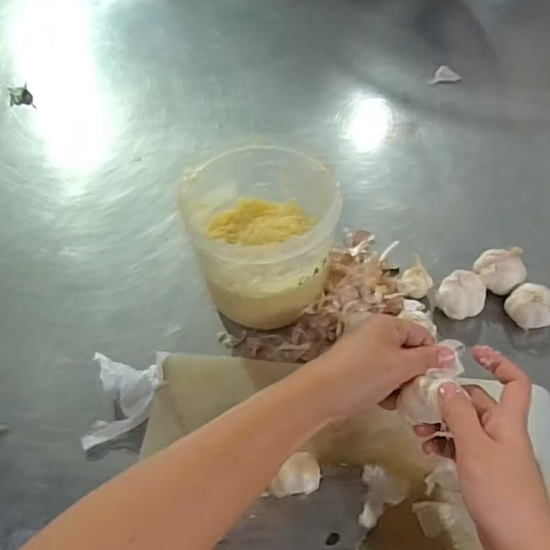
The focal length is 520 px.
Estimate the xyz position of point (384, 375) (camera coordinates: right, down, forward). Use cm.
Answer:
(7.6, 7.0, 36.0)

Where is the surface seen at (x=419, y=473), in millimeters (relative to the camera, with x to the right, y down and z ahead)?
(116, 159, 414)

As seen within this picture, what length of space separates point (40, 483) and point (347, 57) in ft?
2.264

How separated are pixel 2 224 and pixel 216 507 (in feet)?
1.495

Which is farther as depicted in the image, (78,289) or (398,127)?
(398,127)

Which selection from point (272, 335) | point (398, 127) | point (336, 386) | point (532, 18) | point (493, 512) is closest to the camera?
point (493, 512)

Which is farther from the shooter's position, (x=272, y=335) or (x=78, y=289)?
(x=78, y=289)

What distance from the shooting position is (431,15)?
0.836 metres

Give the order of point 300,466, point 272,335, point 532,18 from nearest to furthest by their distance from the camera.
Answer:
point 300,466
point 272,335
point 532,18

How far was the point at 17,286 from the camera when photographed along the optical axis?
55.8 cm

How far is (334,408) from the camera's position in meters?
0.354

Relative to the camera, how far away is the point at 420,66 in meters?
0.752

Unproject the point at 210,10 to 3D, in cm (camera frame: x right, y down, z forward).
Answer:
(-11.0, -44.8, 87.9)

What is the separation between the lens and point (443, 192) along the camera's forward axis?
2.079 feet

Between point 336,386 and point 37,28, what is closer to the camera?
point 336,386

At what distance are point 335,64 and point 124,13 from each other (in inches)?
15.54

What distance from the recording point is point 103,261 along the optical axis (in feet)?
1.921

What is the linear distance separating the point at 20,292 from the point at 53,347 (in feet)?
0.289

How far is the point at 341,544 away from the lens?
38.5cm

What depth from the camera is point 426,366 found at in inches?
15.02

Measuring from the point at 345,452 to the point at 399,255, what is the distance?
0.240 metres

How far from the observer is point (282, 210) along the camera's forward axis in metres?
0.529

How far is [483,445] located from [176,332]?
1.015ft
